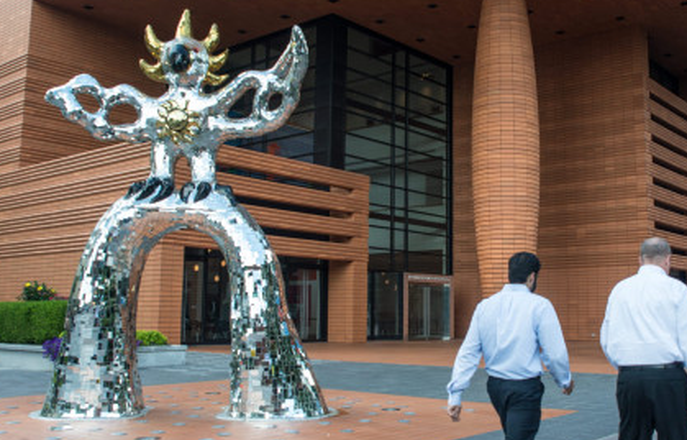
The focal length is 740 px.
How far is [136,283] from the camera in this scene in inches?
345

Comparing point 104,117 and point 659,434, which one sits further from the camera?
point 104,117

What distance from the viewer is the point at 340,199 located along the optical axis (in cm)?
2420

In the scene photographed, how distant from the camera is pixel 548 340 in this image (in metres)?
3.93

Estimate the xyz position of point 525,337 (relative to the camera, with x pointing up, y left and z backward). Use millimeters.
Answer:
(-634, -983, -3917)

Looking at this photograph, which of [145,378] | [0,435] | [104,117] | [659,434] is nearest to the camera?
[659,434]

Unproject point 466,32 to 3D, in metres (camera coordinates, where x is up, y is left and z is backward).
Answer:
(6.74, -4.42, -26.25)

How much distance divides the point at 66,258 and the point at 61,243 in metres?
0.56

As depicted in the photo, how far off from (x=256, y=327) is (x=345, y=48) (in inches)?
764

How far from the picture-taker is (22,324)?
16.1m

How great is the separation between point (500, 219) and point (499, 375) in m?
15.7

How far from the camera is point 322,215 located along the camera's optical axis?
24071 mm

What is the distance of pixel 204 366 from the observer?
630 inches

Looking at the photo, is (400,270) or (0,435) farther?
(400,270)

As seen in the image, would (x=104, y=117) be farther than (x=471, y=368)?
Yes

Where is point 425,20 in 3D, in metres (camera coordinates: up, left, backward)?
(6.90, -2.85, -25.47)

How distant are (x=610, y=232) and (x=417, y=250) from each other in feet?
23.5

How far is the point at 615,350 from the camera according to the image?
377 centimetres

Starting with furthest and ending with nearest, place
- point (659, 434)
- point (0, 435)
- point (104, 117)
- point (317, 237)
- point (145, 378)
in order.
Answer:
point (317, 237)
point (145, 378)
point (104, 117)
point (0, 435)
point (659, 434)

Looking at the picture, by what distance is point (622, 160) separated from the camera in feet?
81.4

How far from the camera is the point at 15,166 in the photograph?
24991 millimetres

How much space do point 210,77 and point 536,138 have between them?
42.1 ft

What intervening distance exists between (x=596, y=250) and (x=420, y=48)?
398 inches
